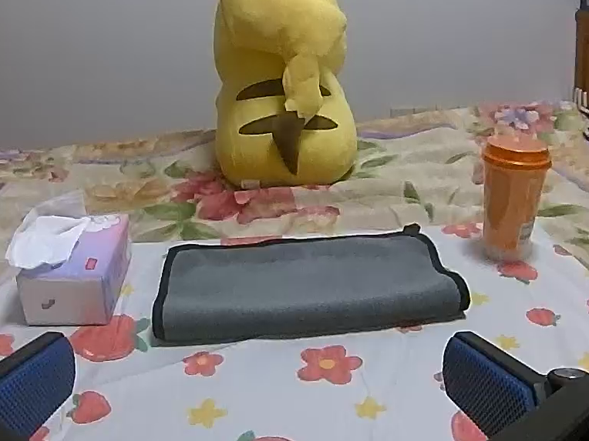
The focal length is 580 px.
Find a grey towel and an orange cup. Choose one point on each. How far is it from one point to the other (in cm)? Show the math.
Grey towel: pixel (304, 288), depth ≈ 55.8 cm
Orange cup: pixel (513, 204), depth ≈ 59.3 cm
Offset across the image ≈ 24.9 cm
Depth offset = 59.3 − 55.8 = 3.5 cm
Distance = √(offset across the image² + depth offset²) = √(24.9² + 3.5²) = 25.1 cm
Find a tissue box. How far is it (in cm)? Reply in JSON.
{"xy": [77, 273], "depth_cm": 52.0}
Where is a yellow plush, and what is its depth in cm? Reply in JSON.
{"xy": [281, 73], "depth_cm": 87.4}
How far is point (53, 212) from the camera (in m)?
0.604
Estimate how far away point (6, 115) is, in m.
1.840
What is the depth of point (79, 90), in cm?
183.6
